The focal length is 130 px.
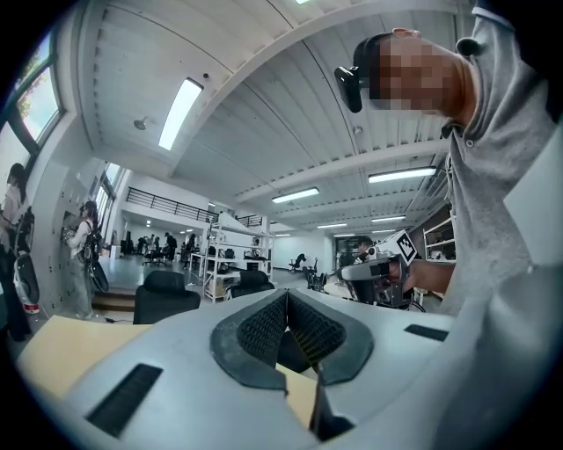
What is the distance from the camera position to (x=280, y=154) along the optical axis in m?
2.081

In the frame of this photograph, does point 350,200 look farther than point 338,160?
Yes

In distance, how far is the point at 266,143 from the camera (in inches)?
73.23

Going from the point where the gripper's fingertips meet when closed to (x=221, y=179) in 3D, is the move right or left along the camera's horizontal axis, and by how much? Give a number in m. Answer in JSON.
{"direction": "left", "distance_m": 1.492}

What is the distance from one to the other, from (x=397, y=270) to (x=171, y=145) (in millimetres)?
2338

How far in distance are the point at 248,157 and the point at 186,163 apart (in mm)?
1335

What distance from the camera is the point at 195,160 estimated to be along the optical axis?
2.135 metres

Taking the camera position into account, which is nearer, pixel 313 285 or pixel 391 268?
pixel 391 268

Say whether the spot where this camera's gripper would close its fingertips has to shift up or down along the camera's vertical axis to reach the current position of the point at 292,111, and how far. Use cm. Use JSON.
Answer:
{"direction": "up", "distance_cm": 142.2}

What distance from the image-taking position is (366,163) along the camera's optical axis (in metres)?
1.846

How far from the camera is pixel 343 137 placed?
1623 mm

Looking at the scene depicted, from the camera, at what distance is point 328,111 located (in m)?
1.260

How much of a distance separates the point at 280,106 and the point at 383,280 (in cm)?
184.6

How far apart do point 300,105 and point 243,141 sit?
1.002m

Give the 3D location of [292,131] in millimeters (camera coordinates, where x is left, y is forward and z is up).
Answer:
(-113, 1617, 1289)

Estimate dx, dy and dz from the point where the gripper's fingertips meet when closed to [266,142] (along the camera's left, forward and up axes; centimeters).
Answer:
(27.5, 173.3, 130.8)

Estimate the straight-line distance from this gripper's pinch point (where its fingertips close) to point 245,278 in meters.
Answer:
1.286

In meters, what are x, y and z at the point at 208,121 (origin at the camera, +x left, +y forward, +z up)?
(1.023, 1.388, 1.394)

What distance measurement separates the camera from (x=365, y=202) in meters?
3.450

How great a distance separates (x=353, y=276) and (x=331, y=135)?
6.680 ft

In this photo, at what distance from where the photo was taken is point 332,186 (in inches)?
117.69

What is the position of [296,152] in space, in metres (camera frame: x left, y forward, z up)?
(-0.193, 2.025, 1.185)

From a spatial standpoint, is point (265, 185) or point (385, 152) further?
point (265, 185)

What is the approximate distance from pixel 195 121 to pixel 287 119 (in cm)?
113.5

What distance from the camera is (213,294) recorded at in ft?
7.868

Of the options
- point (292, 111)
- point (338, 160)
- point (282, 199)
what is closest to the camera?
point (292, 111)

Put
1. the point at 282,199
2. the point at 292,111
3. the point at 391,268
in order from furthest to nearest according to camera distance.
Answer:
the point at 282,199, the point at 292,111, the point at 391,268
